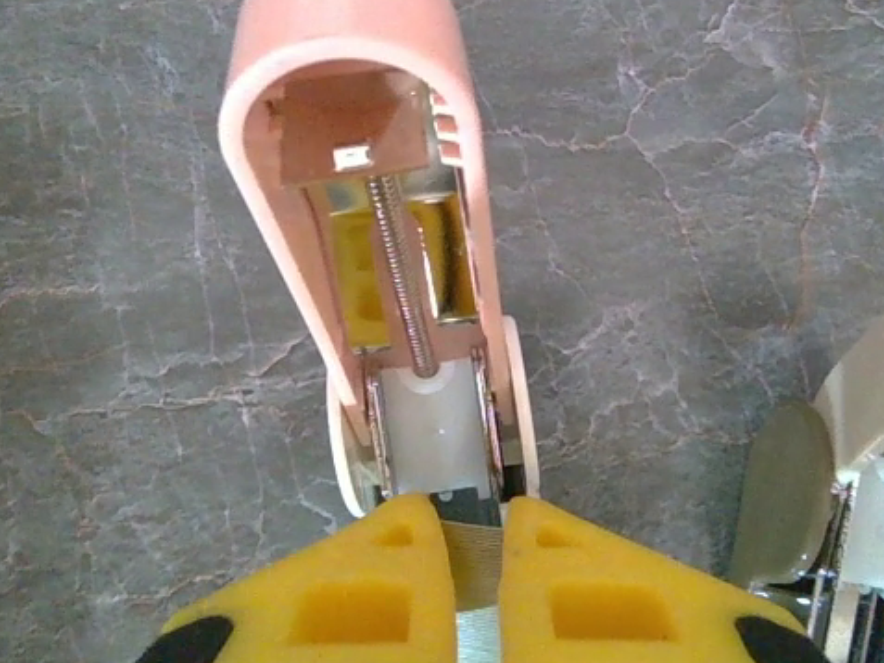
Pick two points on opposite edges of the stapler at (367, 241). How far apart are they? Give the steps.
Real size ≈ 2.2 cm
Edge pixels: (274, 258), (490, 220)
Size in pixels = sqrt((490 - 274)^2 + (258 - 220)^2) = 219 px
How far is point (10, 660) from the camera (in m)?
0.117
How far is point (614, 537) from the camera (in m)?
0.079
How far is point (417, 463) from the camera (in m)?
0.100
